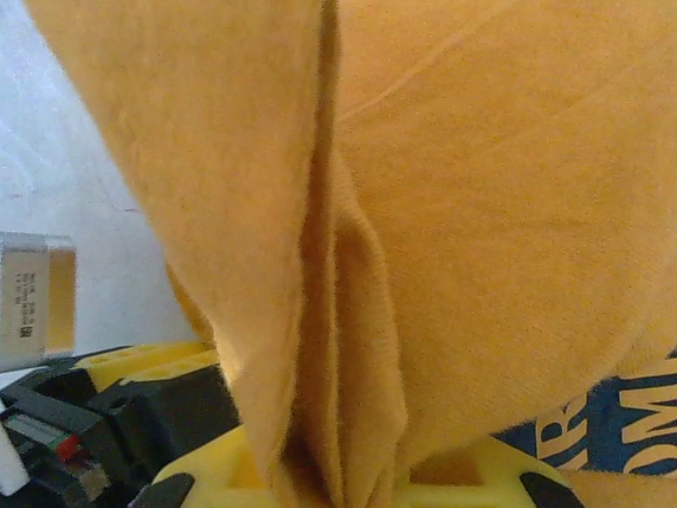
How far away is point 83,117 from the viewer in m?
0.237

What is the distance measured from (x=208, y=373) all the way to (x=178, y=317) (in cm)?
7.6

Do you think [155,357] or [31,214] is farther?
[31,214]

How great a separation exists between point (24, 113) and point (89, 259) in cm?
8.3

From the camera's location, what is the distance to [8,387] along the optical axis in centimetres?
17.3

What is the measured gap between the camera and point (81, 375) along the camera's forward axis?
0.180 metres

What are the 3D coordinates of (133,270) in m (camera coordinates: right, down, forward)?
(-0.108, 0.009, 0.247)

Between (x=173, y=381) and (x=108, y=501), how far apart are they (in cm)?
4.1

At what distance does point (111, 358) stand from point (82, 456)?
59 mm

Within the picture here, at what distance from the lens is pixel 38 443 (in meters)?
0.137

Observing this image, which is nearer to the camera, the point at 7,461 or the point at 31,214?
the point at 7,461

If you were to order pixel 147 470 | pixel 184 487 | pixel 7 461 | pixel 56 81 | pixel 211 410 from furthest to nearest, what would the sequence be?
pixel 56 81 → pixel 211 410 → pixel 147 470 → pixel 7 461 → pixel 184 487

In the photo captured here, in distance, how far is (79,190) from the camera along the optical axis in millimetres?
245

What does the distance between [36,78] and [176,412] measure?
19.1 cm

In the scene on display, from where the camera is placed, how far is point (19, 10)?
0.233m

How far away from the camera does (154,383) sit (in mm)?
167

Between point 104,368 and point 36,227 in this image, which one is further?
point 36,227

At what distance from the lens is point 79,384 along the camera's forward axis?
17.9 cm

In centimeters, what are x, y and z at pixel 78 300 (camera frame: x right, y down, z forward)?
(-14.3, 2.5, 25.7)

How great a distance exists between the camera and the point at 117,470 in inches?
5.65

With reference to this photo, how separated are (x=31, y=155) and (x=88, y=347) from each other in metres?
0.108

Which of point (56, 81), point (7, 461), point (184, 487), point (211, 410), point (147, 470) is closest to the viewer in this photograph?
point (184, 487)

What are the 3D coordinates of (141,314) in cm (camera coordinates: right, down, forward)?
(-10.6, 3.2, 25.1)
